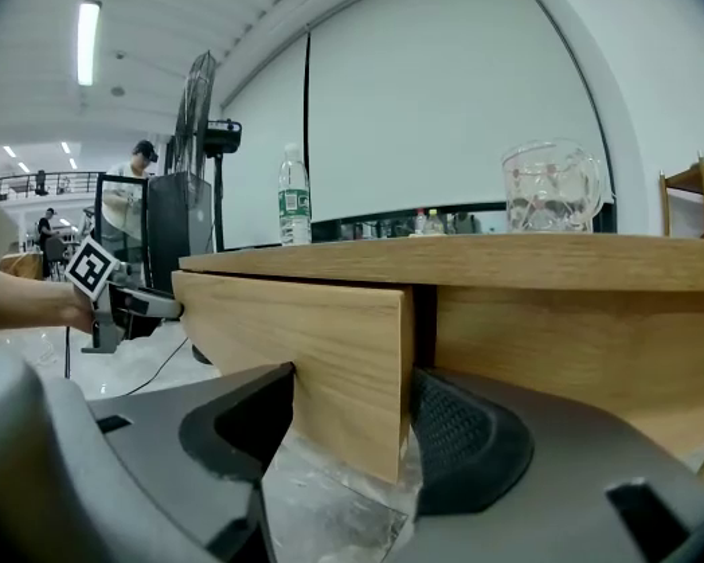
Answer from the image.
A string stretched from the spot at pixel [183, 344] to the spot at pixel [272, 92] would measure 2.197 m.
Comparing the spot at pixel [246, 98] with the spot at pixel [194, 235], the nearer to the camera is the spot at pixel [194, 235].
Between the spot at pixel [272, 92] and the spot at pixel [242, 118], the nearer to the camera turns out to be the spot at pixel [272, 92].
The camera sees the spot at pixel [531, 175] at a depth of 0.128 m.
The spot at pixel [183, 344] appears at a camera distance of 0.901 m.
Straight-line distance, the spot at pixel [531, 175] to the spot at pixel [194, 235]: 1.671 m.
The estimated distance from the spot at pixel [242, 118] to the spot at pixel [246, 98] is 0.265 m.
